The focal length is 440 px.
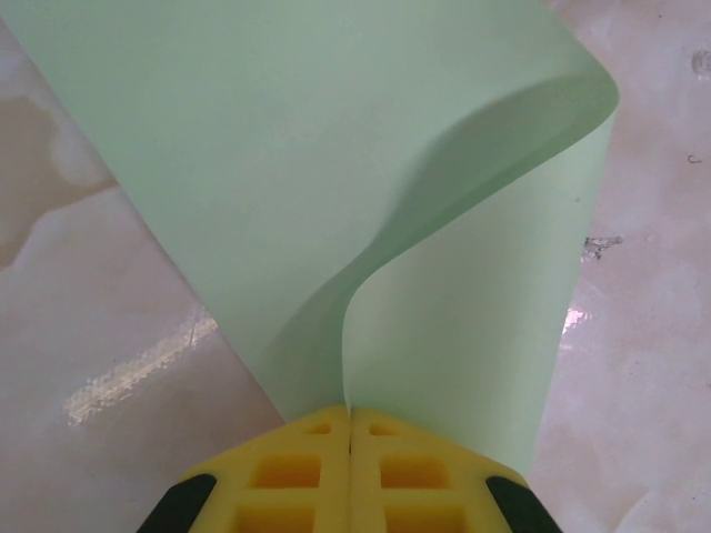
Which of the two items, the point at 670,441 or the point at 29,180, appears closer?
the point at 29,180

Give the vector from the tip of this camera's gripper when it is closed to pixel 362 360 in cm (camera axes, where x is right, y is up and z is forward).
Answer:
(0.2, 1.5, 0.0)

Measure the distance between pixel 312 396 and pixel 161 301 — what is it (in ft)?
0.123

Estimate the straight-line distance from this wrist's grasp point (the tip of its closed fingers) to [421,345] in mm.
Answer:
23

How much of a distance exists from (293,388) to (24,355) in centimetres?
5.4

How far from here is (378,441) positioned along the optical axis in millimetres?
75

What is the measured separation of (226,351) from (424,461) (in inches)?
1.80

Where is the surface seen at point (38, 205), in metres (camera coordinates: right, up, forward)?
(-0.062, 0.013, 0.086)

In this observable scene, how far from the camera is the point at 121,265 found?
0.291ft

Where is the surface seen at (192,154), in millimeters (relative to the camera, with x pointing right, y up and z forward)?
(-32, 24, 89)

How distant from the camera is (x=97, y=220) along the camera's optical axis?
0.287 feet

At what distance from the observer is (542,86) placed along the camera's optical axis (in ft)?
0.318

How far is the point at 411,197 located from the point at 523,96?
0.034m

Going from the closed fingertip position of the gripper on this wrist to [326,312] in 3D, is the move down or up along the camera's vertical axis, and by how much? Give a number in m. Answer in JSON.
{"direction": "up", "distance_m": 0.025}

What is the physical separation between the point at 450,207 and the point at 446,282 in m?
0.016

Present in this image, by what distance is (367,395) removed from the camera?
94mm

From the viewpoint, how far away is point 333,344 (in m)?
0.093

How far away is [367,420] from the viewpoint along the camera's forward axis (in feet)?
0.275

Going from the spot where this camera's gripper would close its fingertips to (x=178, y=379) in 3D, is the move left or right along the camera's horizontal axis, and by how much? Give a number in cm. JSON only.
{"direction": "left", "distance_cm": 3.6}

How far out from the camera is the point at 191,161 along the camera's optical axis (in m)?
0.089

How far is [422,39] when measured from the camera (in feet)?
0.306

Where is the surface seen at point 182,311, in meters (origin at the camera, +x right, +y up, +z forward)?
(-0.034, -0.009, 0.091)

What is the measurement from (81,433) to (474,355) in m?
0.084
